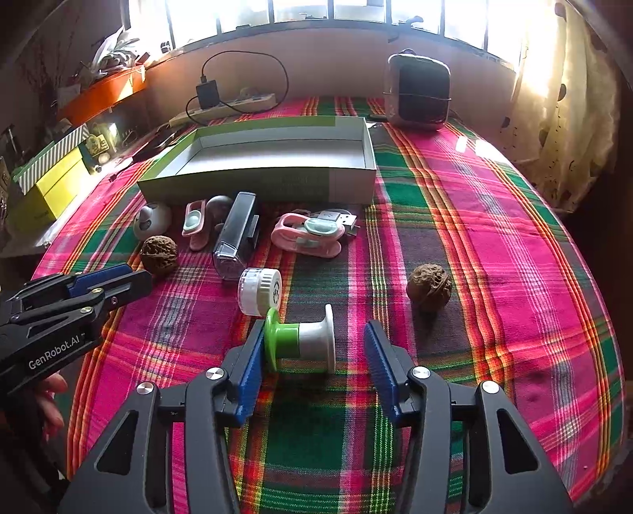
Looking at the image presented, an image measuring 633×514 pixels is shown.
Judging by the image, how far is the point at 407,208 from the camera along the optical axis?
199 millimetres

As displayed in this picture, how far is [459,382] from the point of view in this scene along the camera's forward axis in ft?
0.35

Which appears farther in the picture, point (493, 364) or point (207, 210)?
point (207, 210)

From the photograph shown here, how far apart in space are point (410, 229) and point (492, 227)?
0.09 metres

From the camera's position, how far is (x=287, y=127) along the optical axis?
0.931ft

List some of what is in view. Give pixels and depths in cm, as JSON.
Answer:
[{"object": "green-and-white spool", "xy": [301, 340], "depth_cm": 10.5}, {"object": "dark speaker", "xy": [419, 93], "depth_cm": 28.3}, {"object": "white jar", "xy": [259, 291], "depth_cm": 12.1}, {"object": "power strip", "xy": [241, 104], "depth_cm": 42.0}]

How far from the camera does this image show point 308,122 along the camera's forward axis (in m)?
0.28

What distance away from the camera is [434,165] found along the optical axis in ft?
0.84

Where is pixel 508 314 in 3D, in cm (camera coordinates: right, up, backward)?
(13.6, -3.4, -12.8)

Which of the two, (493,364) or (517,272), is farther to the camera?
(517,272)

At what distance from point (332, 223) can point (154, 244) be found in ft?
0.42

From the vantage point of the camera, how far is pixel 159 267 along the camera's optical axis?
153 mm

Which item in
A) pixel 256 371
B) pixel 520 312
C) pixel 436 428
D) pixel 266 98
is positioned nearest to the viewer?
pixel 436 428

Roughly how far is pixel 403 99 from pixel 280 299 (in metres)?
0.35

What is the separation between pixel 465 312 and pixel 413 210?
10.1cm

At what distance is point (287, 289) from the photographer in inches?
6.02

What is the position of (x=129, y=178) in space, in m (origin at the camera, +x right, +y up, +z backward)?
(-0.303, 0.142, -0.295)

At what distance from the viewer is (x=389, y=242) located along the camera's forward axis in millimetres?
175
